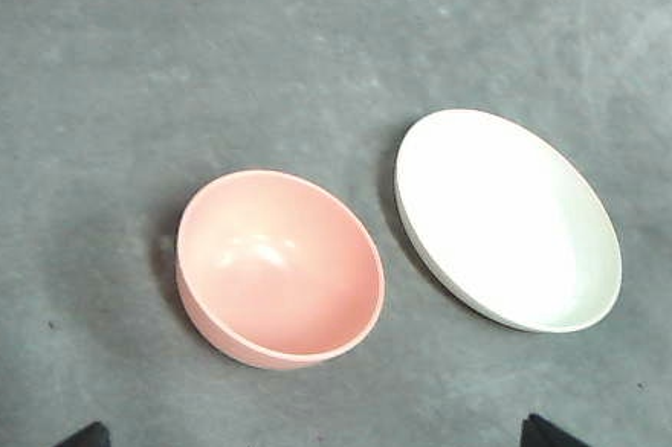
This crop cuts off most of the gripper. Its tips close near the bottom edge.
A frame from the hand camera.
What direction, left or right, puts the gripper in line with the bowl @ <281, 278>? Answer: left
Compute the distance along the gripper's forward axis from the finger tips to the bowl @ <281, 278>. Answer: 29.8 cm
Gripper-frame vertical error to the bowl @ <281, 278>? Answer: 8.4 cm down
